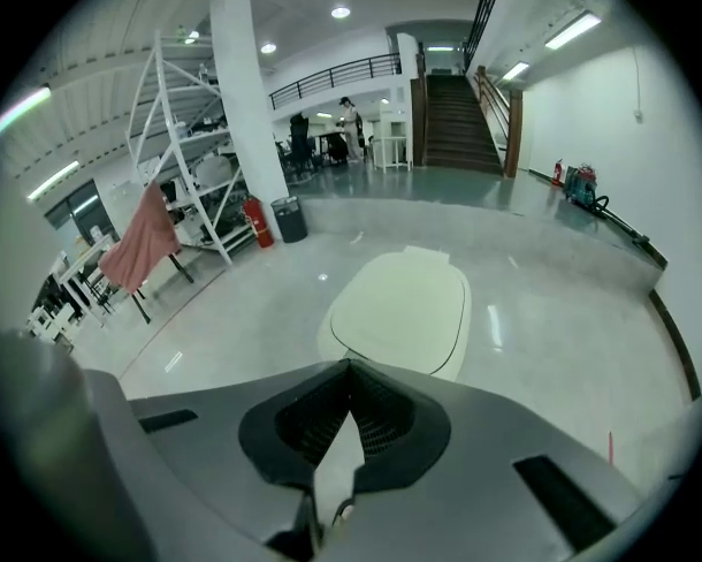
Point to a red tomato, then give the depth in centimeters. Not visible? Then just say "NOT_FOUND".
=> NOT_FOUND
How distant is the point at (338, 213) from the point at (434, 223) in centimeters? Just the number.
=> 68.5
Report the depth value at the point at (435, 349). [centimeters] Just the number.
=> 20.4
What distance separates the bin located at (404, 310) from the camera in centimeters? Just the number. Not visible? Then just say "NOT_FOUND".
=> 25.6
